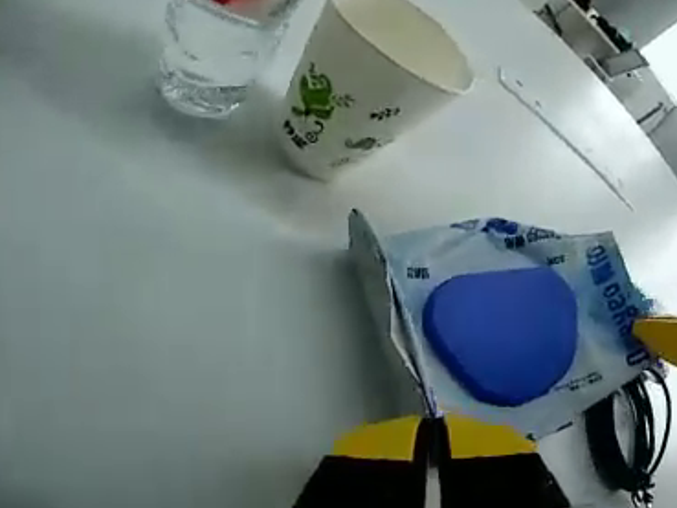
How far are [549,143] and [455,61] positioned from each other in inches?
10.79

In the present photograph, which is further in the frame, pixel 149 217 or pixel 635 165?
pixel 635 165

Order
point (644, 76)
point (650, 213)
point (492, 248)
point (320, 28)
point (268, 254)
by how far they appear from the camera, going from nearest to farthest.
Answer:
point (320, 28)
point (268, 254)
point (492, 248)
point (650, 213)
point (644, 76)

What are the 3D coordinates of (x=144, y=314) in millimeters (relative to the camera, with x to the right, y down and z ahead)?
(-74, 22, 130)

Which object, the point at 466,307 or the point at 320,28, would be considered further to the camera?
the point at 466,307

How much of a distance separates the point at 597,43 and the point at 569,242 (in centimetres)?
359.6

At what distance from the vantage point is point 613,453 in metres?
0.185

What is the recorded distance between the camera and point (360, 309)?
172 millimetres

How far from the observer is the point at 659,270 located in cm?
39.8

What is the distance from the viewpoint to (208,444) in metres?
0.120

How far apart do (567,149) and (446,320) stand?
342 millimetres

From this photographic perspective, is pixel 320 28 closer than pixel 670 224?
Yes

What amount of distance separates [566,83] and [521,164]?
38.4 cm

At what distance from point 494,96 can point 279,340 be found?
0.326m

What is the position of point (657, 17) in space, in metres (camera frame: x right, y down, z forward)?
(3.503, -2.858, 2.703)

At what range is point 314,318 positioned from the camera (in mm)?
161

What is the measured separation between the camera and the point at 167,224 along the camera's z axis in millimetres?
149

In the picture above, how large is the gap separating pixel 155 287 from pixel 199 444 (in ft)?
0.193

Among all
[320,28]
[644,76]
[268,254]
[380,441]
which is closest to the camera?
[380,441]

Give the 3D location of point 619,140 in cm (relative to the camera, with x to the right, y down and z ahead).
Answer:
(52.7, -22.5, 57.6)

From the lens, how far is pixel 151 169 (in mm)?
154

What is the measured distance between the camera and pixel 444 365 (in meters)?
0.172

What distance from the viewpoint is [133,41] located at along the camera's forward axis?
174 millimetres
